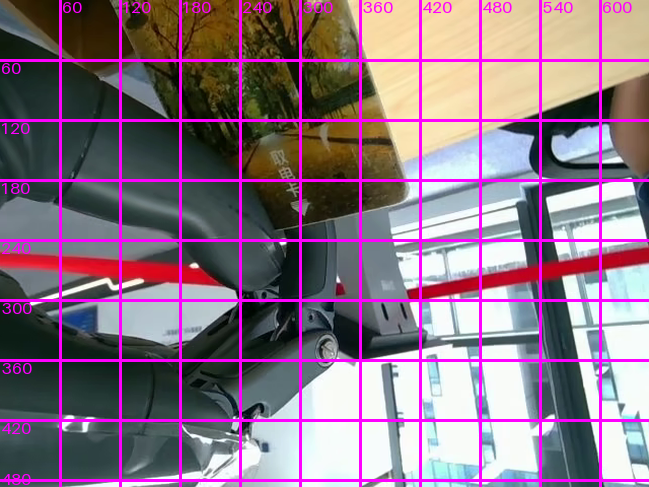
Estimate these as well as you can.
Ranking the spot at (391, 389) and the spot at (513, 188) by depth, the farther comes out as the spot at (391, 389).
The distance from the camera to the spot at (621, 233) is 3.82 m.
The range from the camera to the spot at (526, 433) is 3.76 m.
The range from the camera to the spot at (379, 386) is 4.26 m.
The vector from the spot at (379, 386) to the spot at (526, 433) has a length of 1.28 m.
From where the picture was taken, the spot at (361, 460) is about 3.74 m away.
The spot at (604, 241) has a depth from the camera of 3.87 m.
